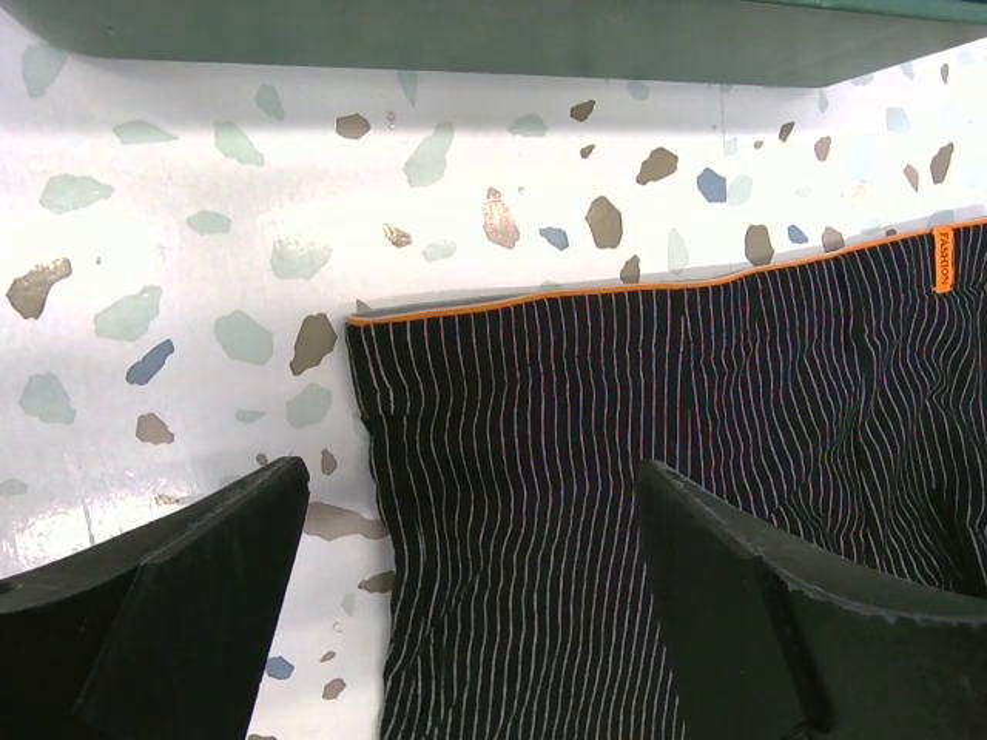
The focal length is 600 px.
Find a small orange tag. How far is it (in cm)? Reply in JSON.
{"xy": [943, 259], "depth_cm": 27.2}
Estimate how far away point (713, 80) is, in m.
0.220
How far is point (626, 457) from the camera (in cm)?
22.7
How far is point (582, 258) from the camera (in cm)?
21.6
